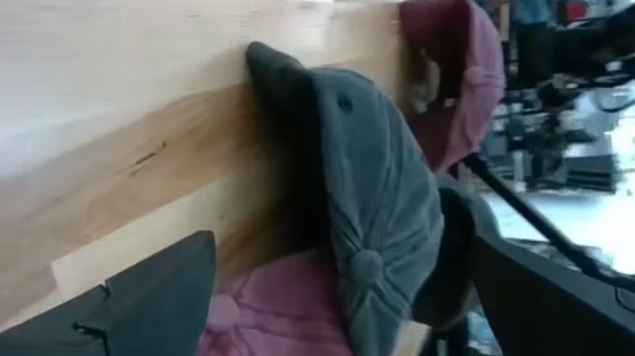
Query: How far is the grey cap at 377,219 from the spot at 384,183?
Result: 17 millimetres
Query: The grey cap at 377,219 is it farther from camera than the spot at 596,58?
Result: no
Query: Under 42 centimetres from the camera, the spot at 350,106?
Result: yes
